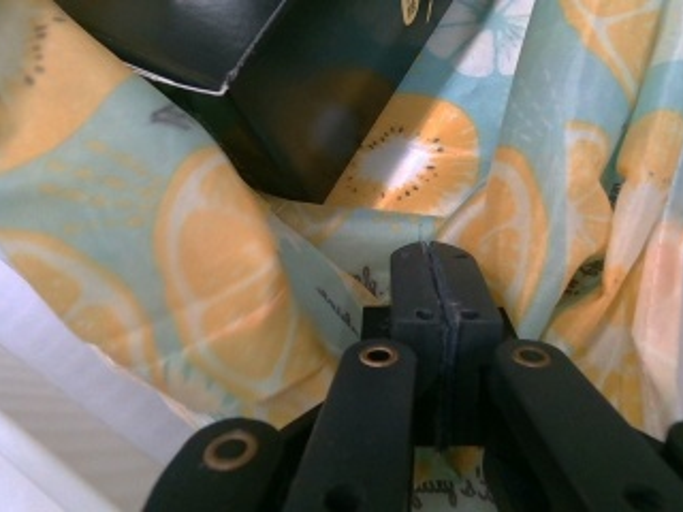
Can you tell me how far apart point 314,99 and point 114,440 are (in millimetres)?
90

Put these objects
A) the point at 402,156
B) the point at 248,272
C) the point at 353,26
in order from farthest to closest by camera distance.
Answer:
the point at 402,156, the point at 353,26, the point at 248,272

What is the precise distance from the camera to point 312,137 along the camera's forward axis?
0.341 feet

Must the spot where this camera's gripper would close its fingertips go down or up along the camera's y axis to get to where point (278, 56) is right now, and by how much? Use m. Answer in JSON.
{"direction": "up", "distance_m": 0.043}

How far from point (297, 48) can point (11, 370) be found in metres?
0.103

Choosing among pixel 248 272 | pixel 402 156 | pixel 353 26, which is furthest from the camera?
pixel 402 156

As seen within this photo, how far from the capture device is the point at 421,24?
12.4cm

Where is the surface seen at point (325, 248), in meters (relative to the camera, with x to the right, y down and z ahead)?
(-0.003, -0.002, 0.102)

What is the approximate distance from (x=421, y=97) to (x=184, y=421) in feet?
0.341

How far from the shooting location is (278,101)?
0.292ft

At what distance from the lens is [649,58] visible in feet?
0.281

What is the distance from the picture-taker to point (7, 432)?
0.086m

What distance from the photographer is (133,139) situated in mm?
70

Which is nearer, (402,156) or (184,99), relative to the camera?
(184,99)

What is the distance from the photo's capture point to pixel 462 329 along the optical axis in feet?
0.229

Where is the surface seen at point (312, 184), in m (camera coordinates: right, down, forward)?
(-0.007, -0.017, 0.113)

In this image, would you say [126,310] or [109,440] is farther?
[109,440]

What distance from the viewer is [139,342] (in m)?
0.072

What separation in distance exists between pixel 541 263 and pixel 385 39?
0.221 ft

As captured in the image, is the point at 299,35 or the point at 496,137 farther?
the point at 496,137

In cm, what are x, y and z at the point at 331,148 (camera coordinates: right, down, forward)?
(-0.2, -2.6, 11.3)

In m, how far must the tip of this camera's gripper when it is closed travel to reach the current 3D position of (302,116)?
0.048

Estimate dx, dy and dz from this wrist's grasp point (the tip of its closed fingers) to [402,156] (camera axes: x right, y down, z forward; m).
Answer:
(-0.003, -0.034, 0.011)

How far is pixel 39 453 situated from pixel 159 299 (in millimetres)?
40

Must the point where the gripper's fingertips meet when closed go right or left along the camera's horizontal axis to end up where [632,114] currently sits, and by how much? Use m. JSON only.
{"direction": "right", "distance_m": 0.038}

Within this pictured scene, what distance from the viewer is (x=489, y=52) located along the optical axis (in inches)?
5.03

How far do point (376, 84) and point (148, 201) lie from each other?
70mm
